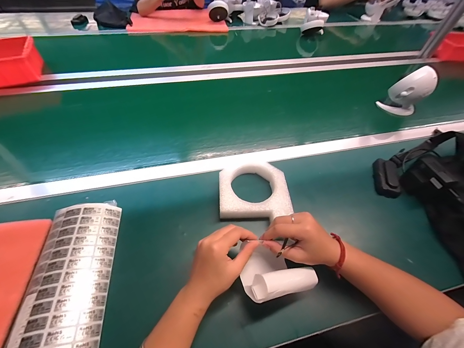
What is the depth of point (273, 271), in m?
0.278
